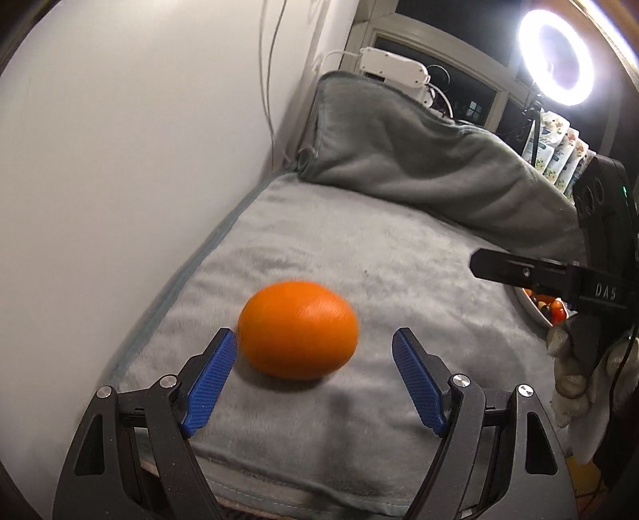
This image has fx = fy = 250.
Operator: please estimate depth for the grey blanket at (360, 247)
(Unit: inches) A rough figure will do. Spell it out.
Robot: Eleven inches
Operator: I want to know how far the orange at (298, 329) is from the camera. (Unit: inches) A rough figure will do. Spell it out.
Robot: Five inches
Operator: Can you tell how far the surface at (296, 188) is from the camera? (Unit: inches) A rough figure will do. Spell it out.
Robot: Fourteen inches
